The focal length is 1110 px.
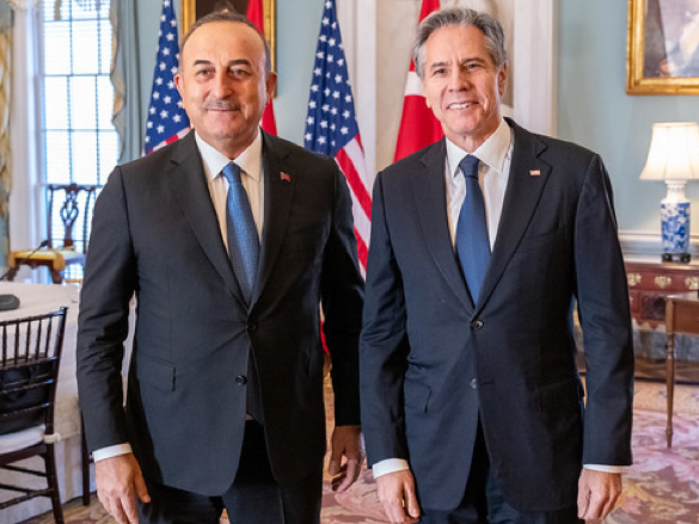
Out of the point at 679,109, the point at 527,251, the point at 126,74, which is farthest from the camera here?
the point at 126,74

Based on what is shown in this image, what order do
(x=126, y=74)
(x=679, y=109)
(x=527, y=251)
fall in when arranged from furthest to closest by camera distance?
(x=126, y=74) > (x=679, y=109) > (x=527, y=251)

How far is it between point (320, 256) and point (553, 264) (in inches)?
20.5

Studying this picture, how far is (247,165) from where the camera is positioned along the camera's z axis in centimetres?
235

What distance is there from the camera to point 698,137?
7.08 meters

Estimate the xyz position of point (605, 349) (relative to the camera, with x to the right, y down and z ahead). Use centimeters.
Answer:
(48, 17, 211)

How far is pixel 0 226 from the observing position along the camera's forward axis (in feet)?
34.1

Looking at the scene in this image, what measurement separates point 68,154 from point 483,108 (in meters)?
8.49

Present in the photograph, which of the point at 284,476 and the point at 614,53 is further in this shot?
the point at 614,53

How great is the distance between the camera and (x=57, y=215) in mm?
10189

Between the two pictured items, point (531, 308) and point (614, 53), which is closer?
point (531, 308)

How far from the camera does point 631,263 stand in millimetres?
7150

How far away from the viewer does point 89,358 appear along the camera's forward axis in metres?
2.28

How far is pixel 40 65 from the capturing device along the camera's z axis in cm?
1013

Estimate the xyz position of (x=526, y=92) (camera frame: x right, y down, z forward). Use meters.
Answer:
(1.24, -1.19, 7.79)

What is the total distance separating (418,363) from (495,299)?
225mm

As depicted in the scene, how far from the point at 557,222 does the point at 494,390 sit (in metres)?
0.34

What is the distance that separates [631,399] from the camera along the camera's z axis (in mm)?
2147

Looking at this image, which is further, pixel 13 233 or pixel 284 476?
pixel 13 233

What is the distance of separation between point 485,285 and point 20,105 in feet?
28.9

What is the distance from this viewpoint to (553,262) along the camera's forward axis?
212cm

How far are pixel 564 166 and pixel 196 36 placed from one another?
788 millimetres

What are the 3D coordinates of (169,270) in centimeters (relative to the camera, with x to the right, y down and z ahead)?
(-37, 2, 226)
